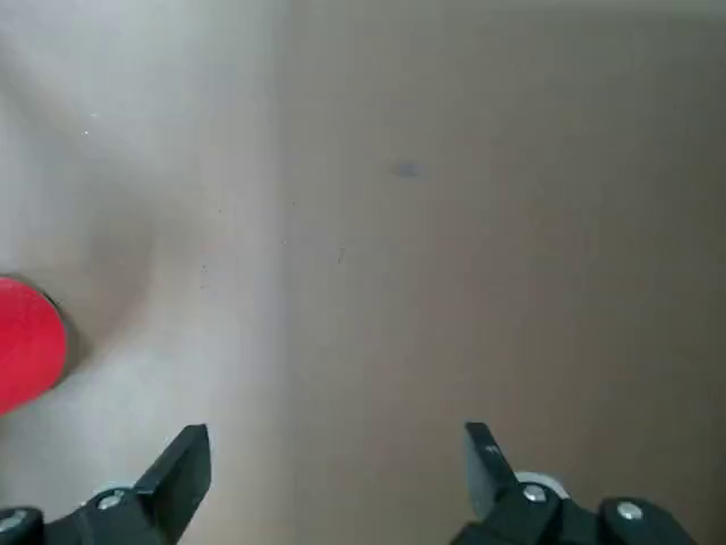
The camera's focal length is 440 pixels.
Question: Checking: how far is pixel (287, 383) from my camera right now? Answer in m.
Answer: 0.638 m

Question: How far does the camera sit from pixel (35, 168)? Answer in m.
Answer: 0.608 m

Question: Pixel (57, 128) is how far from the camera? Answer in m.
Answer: 0.603 m

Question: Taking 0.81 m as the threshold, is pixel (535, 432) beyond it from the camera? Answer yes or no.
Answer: no

